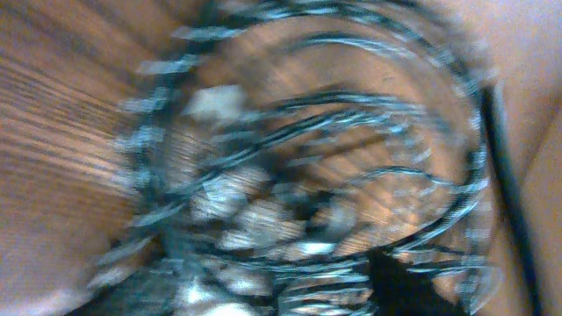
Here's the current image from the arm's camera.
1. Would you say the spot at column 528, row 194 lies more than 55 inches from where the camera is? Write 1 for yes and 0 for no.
0
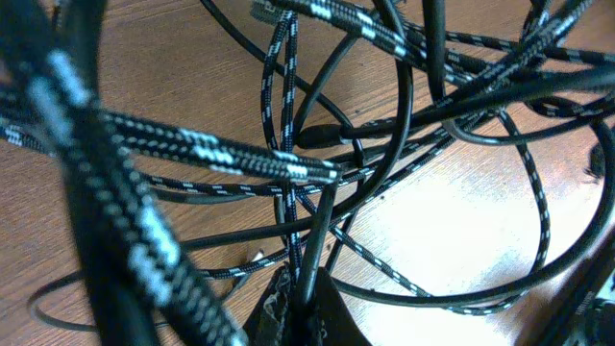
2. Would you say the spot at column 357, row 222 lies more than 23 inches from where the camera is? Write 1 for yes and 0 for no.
0
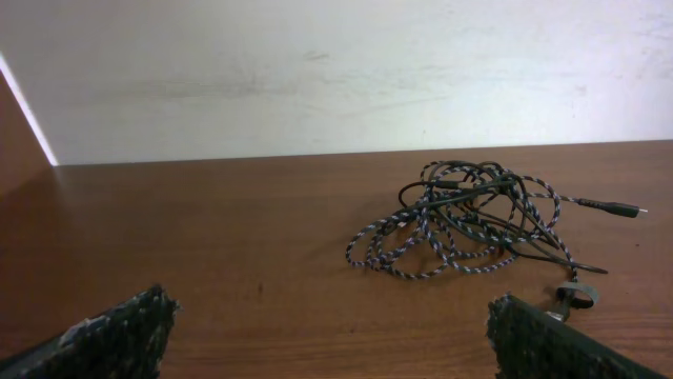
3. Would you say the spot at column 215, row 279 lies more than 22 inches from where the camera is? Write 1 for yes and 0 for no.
0
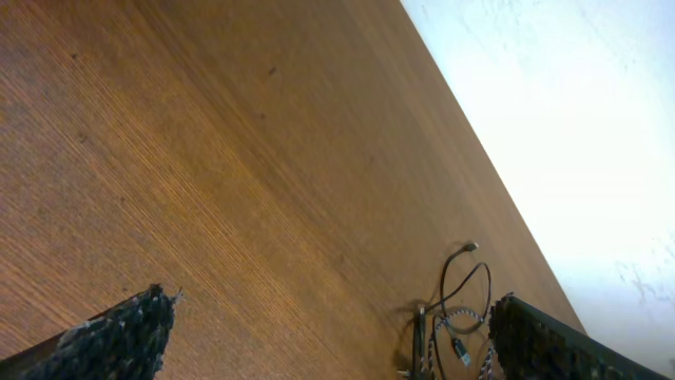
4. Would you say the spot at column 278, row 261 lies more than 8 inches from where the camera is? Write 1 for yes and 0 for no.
1
